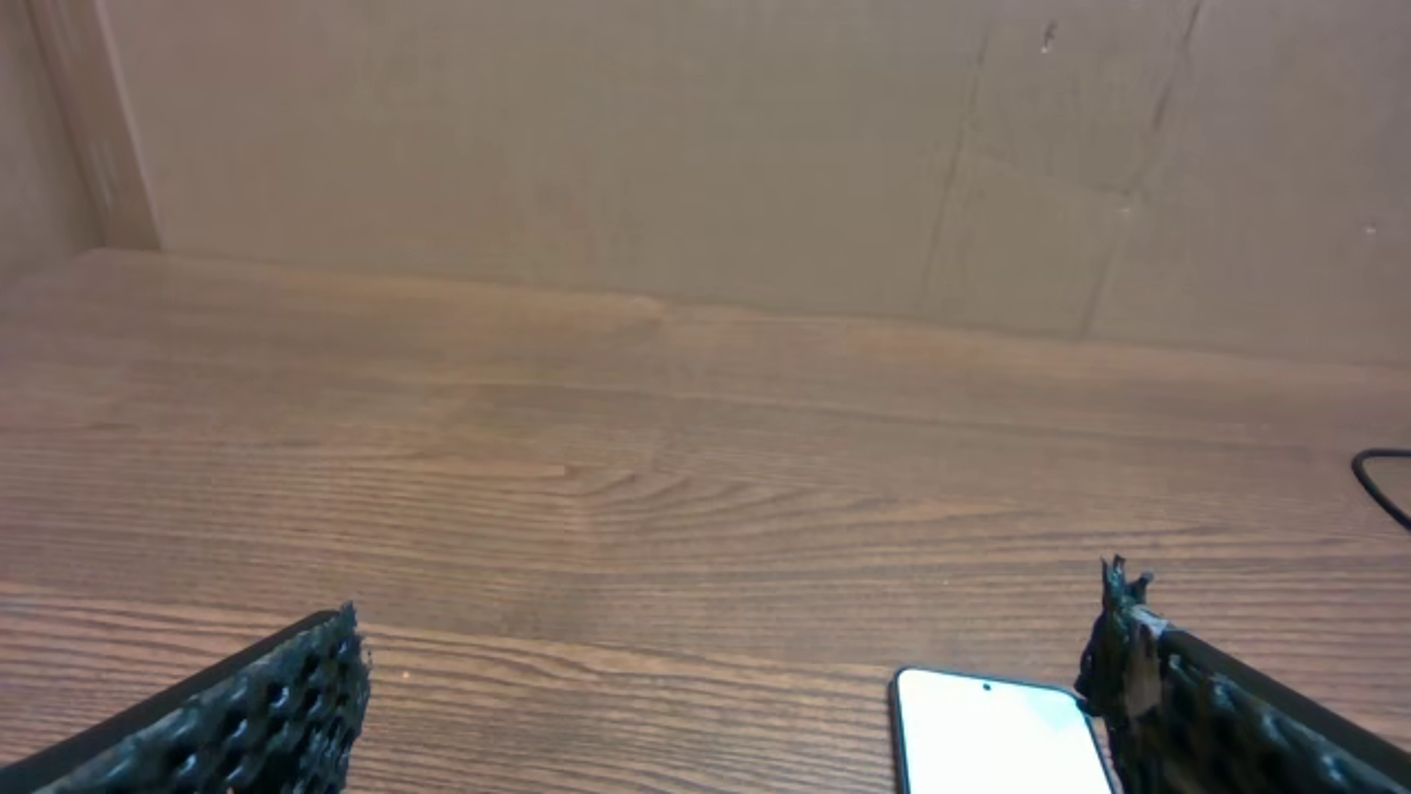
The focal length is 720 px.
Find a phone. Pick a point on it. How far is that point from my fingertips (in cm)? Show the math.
Where the fingertips would meet: at (700, 652), depth: about 9.5 cm
Phone: at (997, 737), depth: about 27.5 cm
Forward = object depth - fingertip depth = 27.5 - 9.5 = 18.0 cm
Right of the fingertips: about 11.3 cm
Down from the fingertips: about 9.7 cm
Total distance = sqrt(forward^2 + right^2 + down^2) = sqrt(18.0^2 + 11.3^2 + 9.7^2) = 23.4 cm
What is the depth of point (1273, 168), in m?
0.552
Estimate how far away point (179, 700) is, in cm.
7.1
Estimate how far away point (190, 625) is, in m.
0.292
